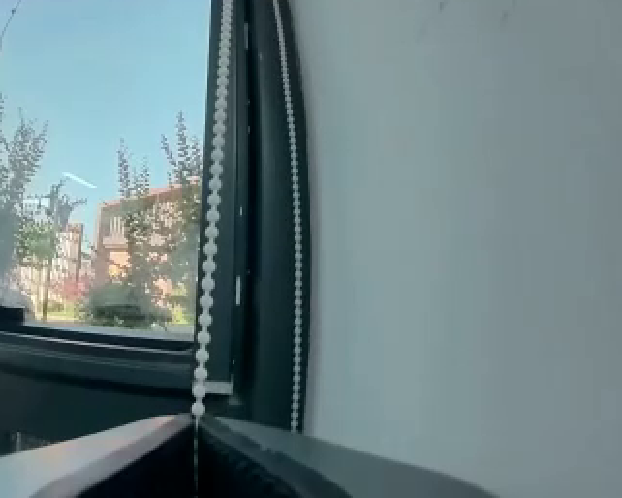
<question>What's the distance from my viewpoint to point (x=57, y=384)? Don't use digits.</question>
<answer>Seventeen centimetres.</answer>
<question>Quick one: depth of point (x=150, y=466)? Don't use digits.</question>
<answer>Six centimetres.</answer>
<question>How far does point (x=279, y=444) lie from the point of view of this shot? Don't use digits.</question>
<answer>Eight centimetres.</answer>
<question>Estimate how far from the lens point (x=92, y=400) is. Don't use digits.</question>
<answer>Eighteen centimetres.</answer>
